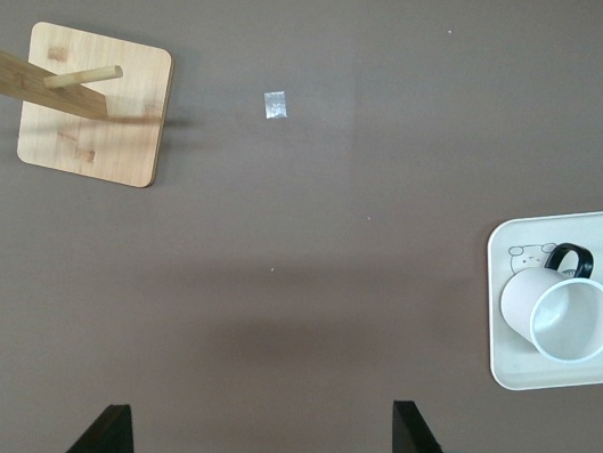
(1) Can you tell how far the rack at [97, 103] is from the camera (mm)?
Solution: 485 mm
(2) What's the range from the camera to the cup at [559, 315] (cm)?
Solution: 55.4 cm
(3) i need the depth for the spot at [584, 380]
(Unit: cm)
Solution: 56.0 cm
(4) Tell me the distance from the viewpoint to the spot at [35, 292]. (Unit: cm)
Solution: 53.5 cm
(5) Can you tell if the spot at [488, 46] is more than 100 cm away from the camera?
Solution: No
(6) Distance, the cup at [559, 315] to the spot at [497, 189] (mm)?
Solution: 181 mm
